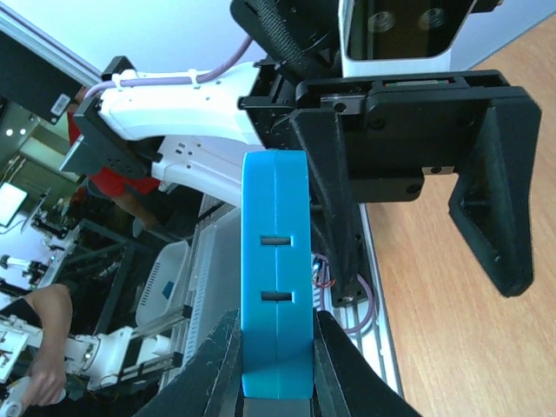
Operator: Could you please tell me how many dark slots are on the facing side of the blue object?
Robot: There are two dark slots on the facing side of the blue object.
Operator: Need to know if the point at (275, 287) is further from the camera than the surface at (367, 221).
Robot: nope
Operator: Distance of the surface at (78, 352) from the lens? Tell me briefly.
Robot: Somewhere near 91.7 cm.
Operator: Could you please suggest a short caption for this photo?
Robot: A gripper holds up a blue block near a black and white robot arm beside a wooden surface.
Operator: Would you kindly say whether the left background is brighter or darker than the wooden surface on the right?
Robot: The left background is mostly darker than the wooden surface on the right.
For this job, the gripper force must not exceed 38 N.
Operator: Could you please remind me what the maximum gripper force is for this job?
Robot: The maximum gripper force for this job is 38 N.
